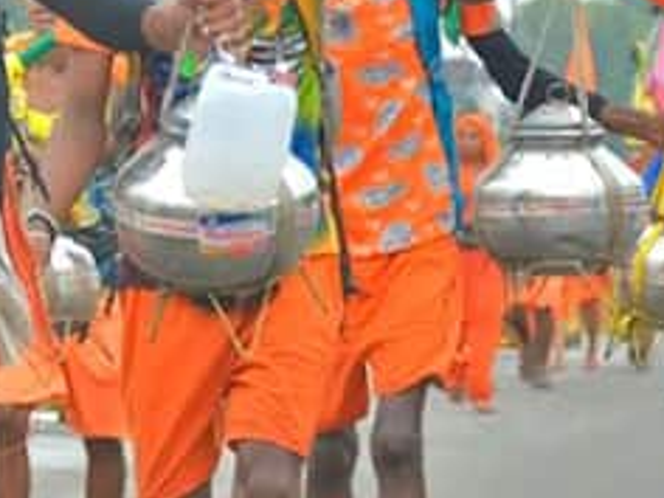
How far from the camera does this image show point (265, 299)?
720 centimetres

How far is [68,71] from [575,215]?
4.45ft

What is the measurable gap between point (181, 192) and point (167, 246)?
11 cm

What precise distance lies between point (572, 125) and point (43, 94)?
291 cm

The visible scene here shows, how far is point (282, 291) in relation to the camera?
726 centimetres

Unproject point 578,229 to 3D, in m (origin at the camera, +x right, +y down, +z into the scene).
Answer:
(0.54, -0.04, 8.11)

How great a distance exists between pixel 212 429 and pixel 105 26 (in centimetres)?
175

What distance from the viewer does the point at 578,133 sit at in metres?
8.22

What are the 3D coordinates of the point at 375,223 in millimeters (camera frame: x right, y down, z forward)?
(97, -56, 8259)

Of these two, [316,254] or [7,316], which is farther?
[316,254]

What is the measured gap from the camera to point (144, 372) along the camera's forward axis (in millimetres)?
7301

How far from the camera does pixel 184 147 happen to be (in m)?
5.98

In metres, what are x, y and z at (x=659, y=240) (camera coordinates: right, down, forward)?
(0.84, -0.02, 9.55)

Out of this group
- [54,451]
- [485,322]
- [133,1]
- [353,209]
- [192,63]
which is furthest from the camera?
[54,451]

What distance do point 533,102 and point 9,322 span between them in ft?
9.05

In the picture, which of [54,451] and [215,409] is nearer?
[215,409]

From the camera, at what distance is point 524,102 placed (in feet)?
27.2

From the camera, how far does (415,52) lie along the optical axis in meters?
8.41

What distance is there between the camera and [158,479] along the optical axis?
24.0ft

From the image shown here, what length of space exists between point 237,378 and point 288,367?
0.33ft

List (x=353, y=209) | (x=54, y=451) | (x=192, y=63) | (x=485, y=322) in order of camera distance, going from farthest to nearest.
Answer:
(x=54, y=451) → (x=485, y=322) → (x=353, y=209) → (x=192, y=63)

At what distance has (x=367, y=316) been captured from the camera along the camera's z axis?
27.1 feet

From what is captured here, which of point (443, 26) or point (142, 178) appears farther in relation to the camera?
point (443, 26)
